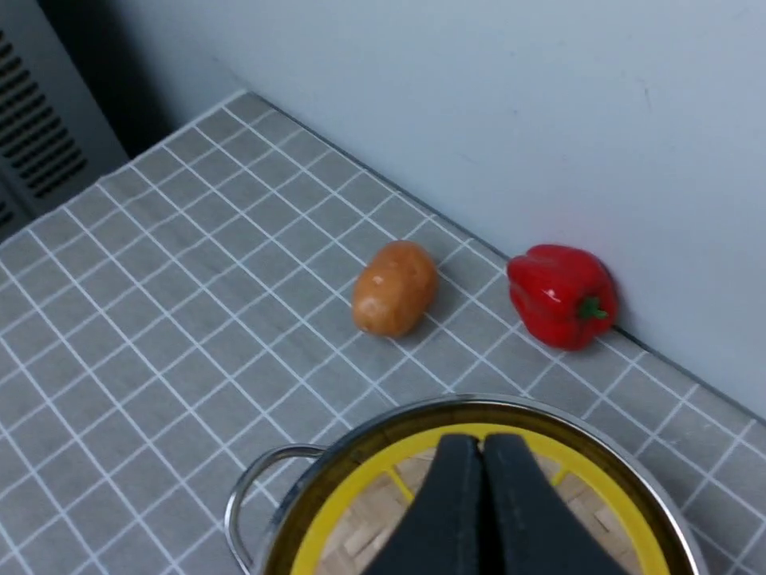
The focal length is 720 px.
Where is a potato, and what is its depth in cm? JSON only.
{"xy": [396, 284], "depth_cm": 59.6}
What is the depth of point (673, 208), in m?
0.482
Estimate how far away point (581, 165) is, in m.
0.514
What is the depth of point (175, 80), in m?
0.981
